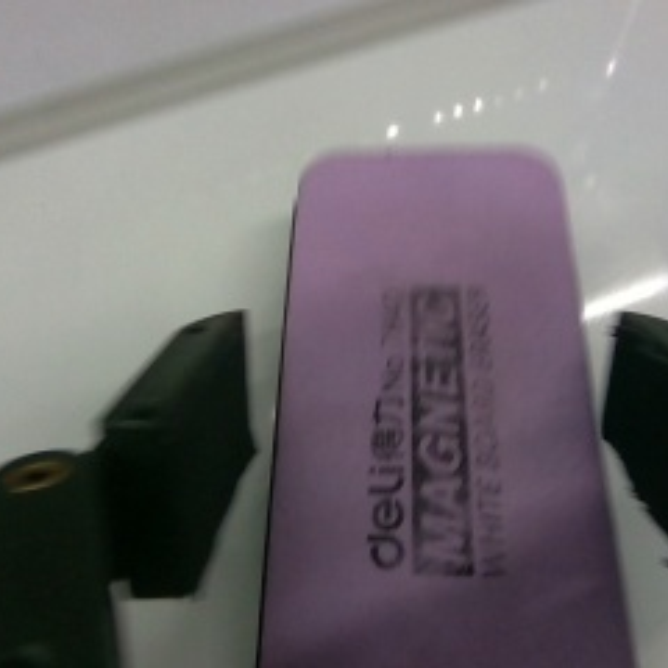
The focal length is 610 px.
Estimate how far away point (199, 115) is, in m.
0.163
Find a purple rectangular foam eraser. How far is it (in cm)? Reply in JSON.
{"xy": [441, 549], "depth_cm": 7.6}
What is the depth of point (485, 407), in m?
0.084
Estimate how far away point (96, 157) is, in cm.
15.9
